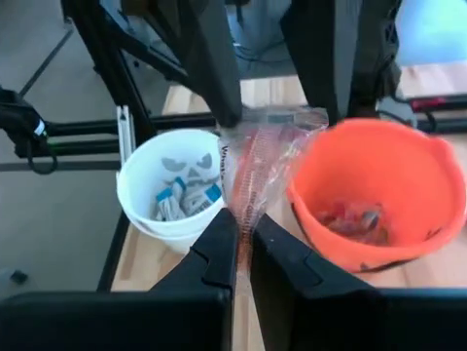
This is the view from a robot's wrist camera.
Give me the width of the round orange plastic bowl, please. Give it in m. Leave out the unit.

0.168

